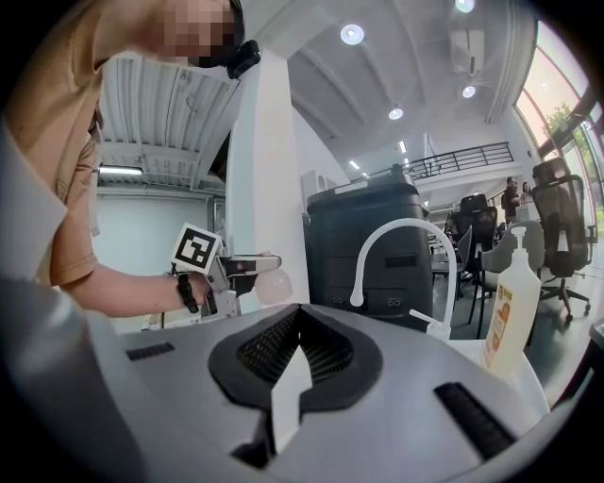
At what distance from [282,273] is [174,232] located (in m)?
4.15

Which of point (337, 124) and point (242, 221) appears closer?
point (242, 221)

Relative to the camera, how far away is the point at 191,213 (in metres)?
3.23

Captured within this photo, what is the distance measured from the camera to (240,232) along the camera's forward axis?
0.55 metres

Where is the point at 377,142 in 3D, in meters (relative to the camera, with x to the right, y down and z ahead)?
(2.518, -3.210, 3.981)

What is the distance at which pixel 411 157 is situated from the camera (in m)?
3.73

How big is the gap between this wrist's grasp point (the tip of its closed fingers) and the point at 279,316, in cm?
2.3

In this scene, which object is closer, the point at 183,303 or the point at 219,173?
the point at 183,303

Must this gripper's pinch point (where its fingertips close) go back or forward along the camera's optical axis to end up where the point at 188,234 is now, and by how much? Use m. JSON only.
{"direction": "forward", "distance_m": 0.078}

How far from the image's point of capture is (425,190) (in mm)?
3509

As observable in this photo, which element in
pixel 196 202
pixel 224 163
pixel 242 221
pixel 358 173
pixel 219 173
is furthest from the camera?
pixel 358 173

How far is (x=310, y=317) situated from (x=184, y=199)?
4.51 m

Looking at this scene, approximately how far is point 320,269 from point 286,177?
1.444 feet

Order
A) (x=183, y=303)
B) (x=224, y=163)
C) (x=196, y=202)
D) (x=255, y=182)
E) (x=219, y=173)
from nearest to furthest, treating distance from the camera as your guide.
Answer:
1. (x=183, y=303)
2. (x=255, y=182)
3. (x=224, y=163)
4. (x=219, y=173)
5. (x=196, y=202)

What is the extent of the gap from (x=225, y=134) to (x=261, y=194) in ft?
6.01

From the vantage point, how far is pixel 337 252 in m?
0.61

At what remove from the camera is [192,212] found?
3.25 meters

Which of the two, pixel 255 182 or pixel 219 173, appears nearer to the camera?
pixel 255 182

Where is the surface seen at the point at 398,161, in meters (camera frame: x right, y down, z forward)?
(3.268, -2.617, 4.029)

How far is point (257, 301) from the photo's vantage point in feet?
1.54

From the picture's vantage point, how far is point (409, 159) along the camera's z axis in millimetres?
3802

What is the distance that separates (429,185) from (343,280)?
4980 mm

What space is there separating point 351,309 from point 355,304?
33.1cm

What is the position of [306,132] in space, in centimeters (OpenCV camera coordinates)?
(6.4, -209.6, 246.6)

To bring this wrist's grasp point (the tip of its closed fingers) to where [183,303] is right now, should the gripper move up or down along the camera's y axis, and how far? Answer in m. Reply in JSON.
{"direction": "down", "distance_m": 0.055}

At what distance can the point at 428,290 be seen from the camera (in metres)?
0.44

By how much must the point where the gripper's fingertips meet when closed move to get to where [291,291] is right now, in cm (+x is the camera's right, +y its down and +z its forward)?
(-1.8, 5.9, 18.8)
